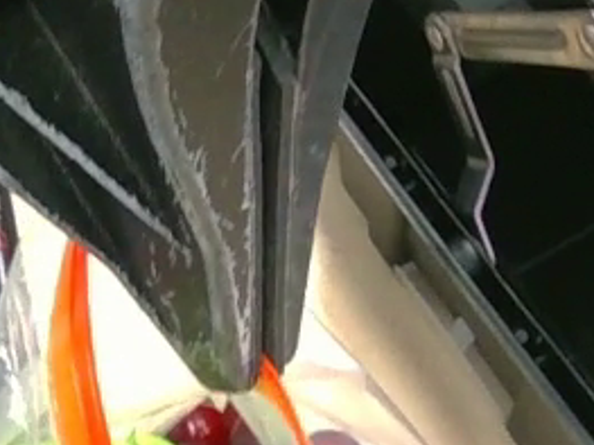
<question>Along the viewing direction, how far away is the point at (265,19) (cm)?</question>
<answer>11.8</answer>
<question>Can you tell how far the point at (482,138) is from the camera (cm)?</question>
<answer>29.8</answer>
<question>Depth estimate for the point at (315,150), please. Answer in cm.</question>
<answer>13.9</answer>
